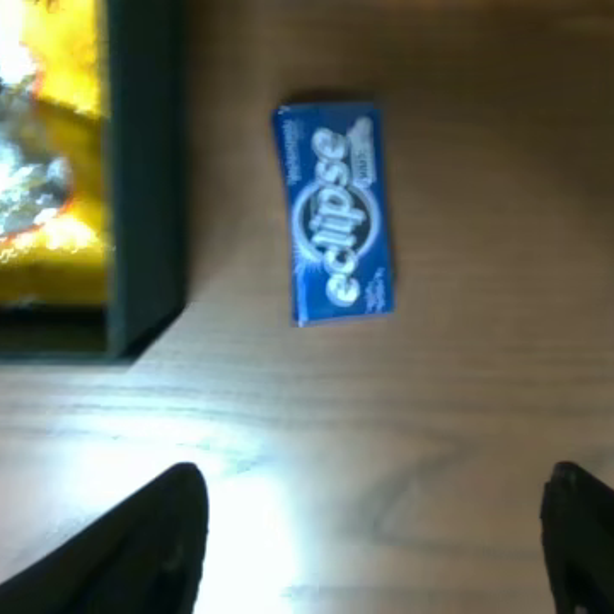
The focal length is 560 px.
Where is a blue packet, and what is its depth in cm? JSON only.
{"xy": [326, 133], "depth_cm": 19.3}
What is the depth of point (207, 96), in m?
0.21
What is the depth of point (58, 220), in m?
0.17
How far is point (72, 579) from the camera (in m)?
0.06
